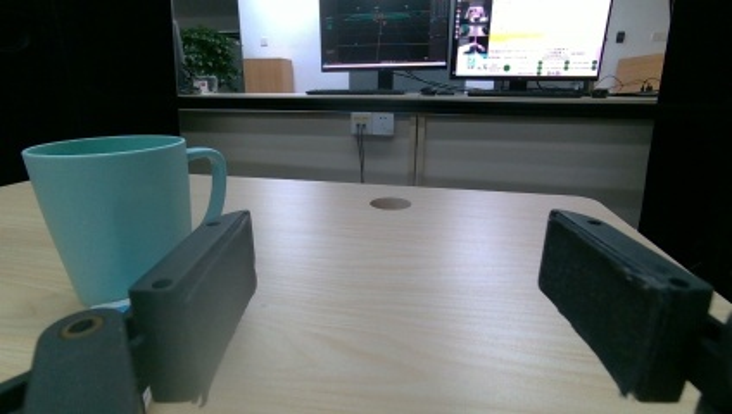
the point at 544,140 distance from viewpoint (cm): 134.2
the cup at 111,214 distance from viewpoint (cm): 21.3
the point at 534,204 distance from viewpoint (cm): 44.3
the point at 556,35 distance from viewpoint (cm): 143.8
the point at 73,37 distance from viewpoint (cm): 107.4
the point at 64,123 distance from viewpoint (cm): 111.9
